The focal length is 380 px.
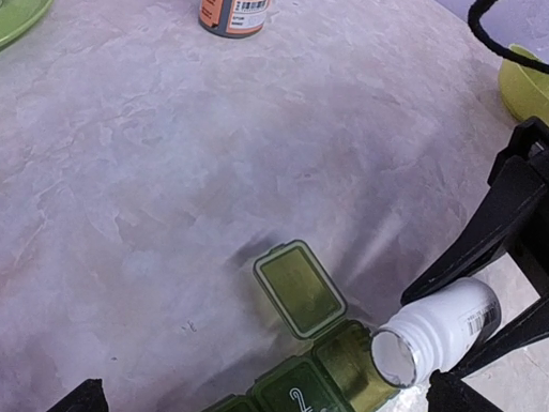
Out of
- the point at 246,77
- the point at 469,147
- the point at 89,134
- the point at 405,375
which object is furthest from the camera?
the point at 469,147

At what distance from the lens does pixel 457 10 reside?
52.5 cm

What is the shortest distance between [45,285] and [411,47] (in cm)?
37.7

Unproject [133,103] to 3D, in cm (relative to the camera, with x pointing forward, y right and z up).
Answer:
(21.4, -8.6, 6.3)

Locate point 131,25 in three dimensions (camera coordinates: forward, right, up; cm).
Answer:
(25.5, -10.9, 14.0)

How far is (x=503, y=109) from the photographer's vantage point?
13.74 inches

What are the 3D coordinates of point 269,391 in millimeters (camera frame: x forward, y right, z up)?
(129, -2, -68)

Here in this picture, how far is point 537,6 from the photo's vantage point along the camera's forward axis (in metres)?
0.434

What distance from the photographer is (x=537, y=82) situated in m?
0.357

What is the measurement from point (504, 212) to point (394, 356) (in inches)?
2.84

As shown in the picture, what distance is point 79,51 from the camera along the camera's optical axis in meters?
0.227

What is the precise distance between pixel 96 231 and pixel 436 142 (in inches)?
9.60

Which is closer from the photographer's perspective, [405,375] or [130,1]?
[405,375]

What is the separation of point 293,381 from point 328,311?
0.118 ft

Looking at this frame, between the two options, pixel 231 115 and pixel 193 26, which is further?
pixel 193 26

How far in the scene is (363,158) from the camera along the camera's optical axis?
0.240m

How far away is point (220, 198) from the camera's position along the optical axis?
196mm

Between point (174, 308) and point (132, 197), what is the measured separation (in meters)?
0.061

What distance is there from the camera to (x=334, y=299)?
162mm

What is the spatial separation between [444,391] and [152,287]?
127 millimetres

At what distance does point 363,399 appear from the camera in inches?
5.45

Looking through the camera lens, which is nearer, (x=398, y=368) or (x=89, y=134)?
(x=398, y=368)

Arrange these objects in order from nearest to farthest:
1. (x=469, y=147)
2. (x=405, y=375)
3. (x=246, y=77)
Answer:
(x=405, y=375) → (x=246, y=77) → (x=469, y=147)
